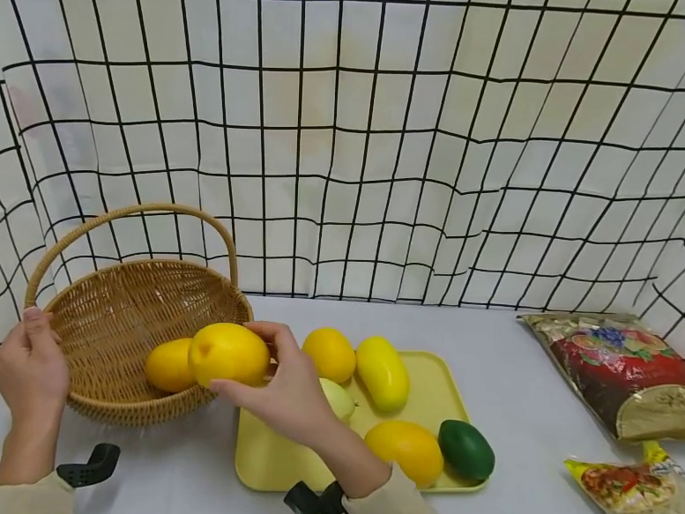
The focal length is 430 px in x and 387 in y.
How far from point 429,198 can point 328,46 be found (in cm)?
28.9

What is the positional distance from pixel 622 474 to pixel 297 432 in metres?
0.398

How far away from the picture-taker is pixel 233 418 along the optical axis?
54.9 centimetres

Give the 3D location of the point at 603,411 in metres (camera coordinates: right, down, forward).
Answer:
(0.350, 0.232, 0.637)

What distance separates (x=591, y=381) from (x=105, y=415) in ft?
2.144

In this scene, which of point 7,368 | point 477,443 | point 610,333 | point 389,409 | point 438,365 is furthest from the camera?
point 610,333

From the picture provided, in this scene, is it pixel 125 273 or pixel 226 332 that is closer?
pixel 226 332

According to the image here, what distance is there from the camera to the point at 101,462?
0.410 meters

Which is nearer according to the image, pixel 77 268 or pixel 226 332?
pixel 226 332

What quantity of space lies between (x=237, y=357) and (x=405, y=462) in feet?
0.773

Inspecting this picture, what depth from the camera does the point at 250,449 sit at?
0.516 m

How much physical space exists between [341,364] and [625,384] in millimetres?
405

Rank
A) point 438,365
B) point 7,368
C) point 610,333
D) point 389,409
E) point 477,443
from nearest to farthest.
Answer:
point 7,368, point 477,443, point 389,409, point 438,365, point 610,333

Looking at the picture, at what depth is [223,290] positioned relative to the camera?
0.610 meters

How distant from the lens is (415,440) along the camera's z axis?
0.509 metres

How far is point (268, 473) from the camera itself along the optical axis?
0.495m

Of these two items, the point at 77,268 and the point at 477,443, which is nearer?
the point at 477,443

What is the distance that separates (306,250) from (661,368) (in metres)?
0.553

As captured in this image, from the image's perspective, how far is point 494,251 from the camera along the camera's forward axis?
2.465ft

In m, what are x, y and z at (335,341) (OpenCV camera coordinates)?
(-0.012, 0.133, 0.615)

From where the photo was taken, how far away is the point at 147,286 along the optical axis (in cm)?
63.7

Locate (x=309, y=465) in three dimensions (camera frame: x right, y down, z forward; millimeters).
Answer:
(-41, 273, 514)

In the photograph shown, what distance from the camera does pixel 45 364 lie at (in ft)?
1.303
